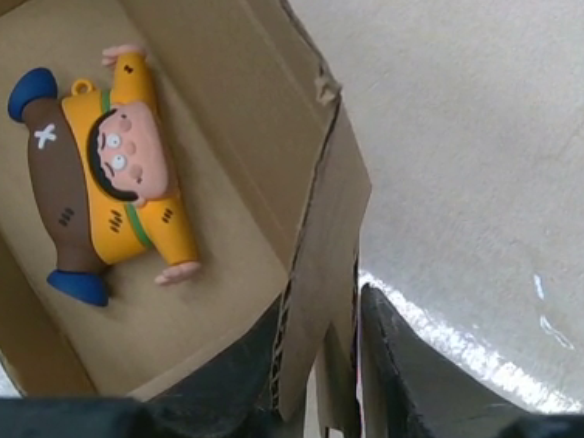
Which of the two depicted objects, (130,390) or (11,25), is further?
(11,25)

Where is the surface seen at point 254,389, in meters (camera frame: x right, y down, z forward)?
(-0.005, 0.024, 0.085)

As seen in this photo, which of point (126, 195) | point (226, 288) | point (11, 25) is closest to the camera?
point (126, 195)

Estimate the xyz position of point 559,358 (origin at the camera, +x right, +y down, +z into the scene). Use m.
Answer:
(0.103, 0.054, 0.227)

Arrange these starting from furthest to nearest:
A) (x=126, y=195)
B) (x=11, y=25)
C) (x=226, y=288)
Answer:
(x=11, y=25) > (x=226, y=288) > (x=126, y=195)

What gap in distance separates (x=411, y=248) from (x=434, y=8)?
10.5 cm

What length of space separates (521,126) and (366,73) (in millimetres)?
68

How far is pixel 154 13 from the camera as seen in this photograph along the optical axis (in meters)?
0.208

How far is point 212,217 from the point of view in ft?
0.810

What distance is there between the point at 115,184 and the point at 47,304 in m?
0.062

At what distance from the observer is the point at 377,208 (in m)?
0.243

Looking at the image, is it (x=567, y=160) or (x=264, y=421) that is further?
(x=567, y=160)

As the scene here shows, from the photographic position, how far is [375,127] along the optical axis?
0.250 m

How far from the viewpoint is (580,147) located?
0.794ft

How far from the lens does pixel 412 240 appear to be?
0.787ft

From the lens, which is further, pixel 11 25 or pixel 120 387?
pixel 11 25

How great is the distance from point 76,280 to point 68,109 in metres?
0.063

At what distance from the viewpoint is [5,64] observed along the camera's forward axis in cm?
26.4

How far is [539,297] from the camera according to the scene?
0.760 ft

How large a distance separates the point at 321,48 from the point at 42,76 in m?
0.111

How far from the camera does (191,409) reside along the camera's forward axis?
76 millimetres

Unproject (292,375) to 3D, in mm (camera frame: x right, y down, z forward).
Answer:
(0, 24, 94)

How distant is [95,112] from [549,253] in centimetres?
18.2
